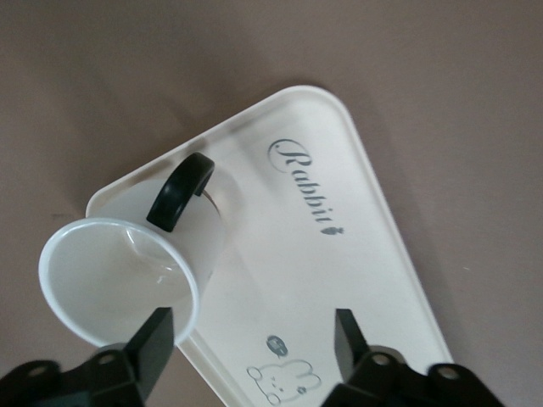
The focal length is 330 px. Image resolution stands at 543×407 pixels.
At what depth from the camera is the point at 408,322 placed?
0.285 metres

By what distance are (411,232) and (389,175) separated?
5.2 cm

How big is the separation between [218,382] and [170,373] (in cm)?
5.0

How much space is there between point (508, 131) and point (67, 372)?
0.276 metres

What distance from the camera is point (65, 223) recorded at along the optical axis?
0.278 metres

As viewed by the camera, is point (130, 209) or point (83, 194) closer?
point (130, 209)

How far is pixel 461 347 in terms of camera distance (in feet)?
0.963

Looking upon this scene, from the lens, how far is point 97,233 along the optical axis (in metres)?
0.223

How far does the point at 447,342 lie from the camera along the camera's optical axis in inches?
11.56

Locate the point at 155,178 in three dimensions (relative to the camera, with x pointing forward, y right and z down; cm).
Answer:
(24.7, -8.9, -2.2)

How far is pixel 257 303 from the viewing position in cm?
29.0

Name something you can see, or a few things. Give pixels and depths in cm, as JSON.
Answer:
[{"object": "tray", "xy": [356, 271], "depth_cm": 26.9}, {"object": "cup", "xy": [127, 276], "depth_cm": 25.1}]

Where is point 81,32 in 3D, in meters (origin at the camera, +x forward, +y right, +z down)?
(0.219, -0.130, -0.117)

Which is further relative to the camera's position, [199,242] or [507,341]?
[507,341]

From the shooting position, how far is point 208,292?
0.950ft

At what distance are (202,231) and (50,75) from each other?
157 millimetres

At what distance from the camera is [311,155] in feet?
0.768

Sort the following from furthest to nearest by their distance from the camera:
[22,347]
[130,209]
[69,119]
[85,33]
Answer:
[22,347], [69,119], [85,33], [130,209]
